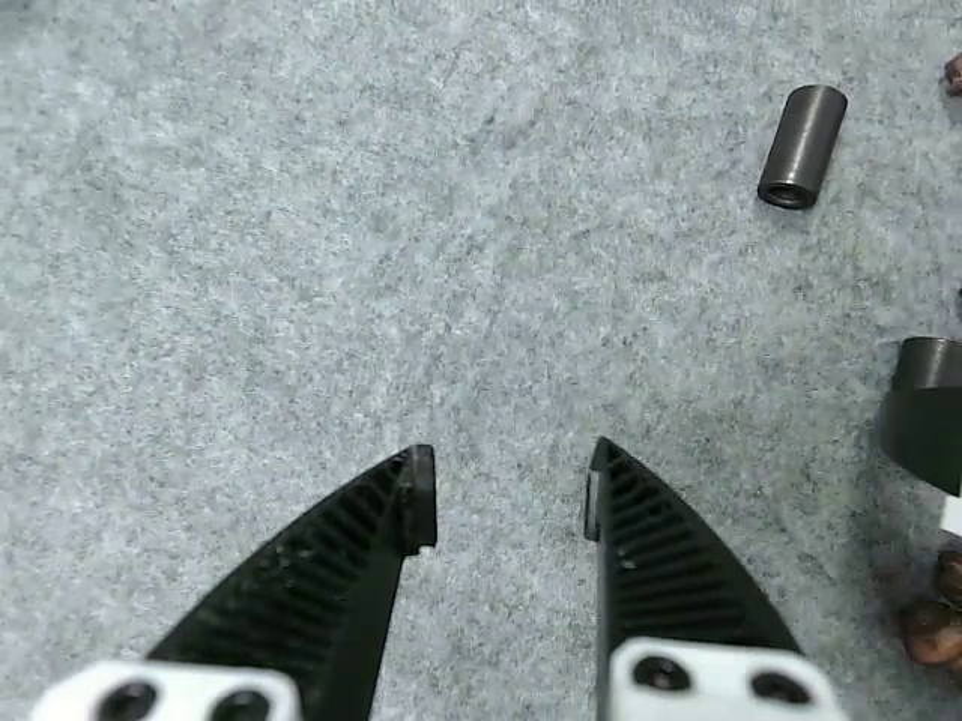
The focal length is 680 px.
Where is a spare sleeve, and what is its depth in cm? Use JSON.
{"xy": [803, 143], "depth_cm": 19.0}
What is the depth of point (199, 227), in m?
0.20
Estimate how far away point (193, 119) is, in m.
0.21
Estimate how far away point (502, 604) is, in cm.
19.2
